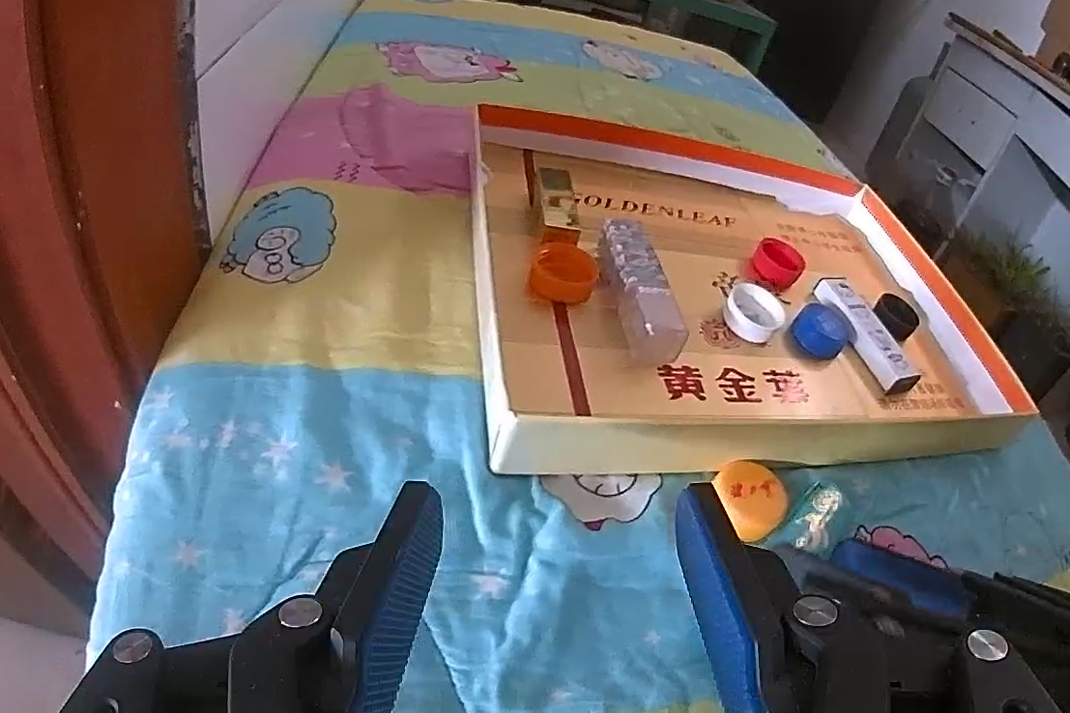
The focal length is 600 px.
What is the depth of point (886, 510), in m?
0.22
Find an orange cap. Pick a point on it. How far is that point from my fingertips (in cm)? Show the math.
Where the fingertips would meet: at (561, 497), depth ≈ 13.1 cm
Orange cap: at (561, 274), depth ≈ 27.3 cm
Ahead = object depth − fingertip depth = 27.3 − 13.1 = 14.2 cm
Right of the fingertips ≈ -0.1 cm
Down from the fingertips ≈ -6.5 cm
Distance = √(ahead² + right² + down²) = √(14.2² + (-0.1)² + (-6.5)²) = 15.6 cm
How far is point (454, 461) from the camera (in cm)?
19.5
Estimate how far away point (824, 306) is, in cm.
29.4
